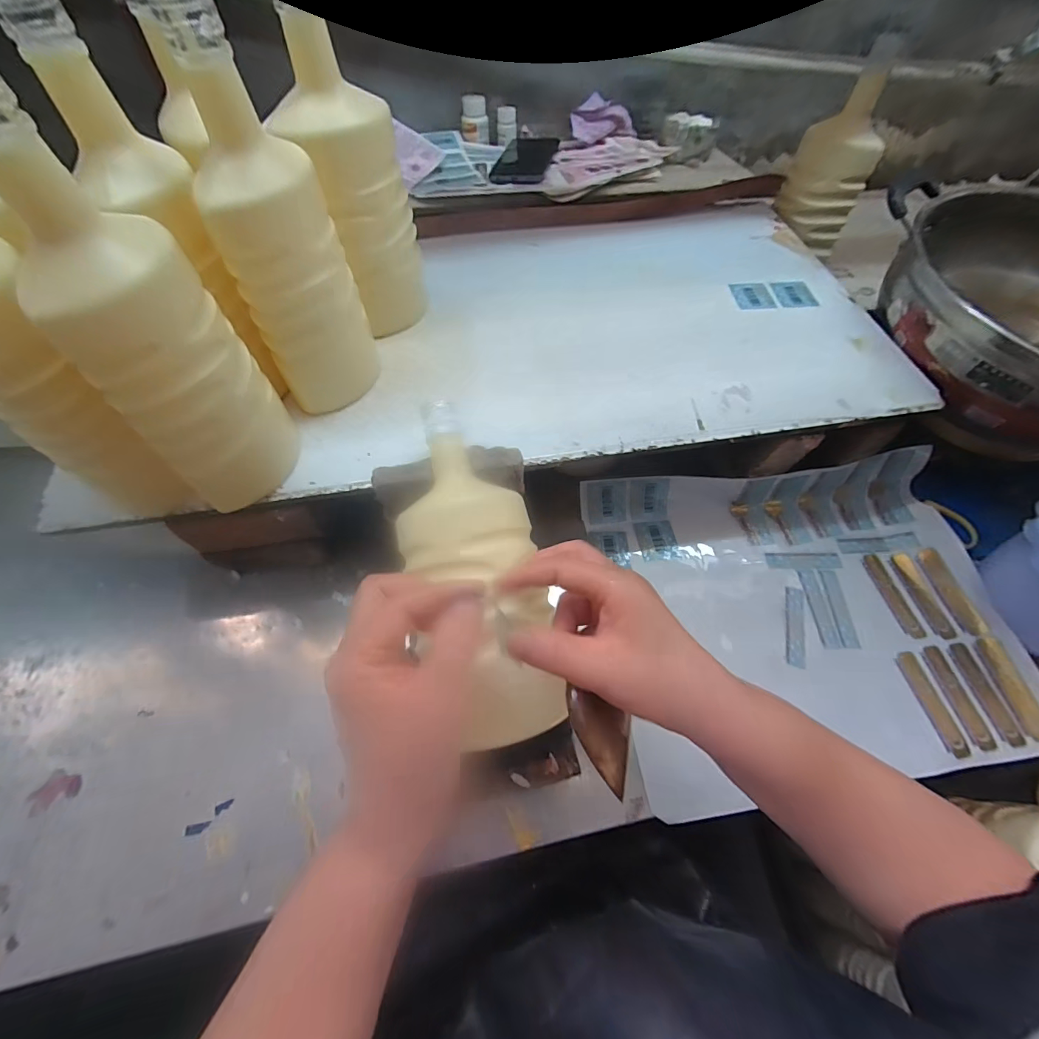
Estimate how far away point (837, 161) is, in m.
0.515
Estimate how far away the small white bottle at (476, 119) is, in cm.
66.9
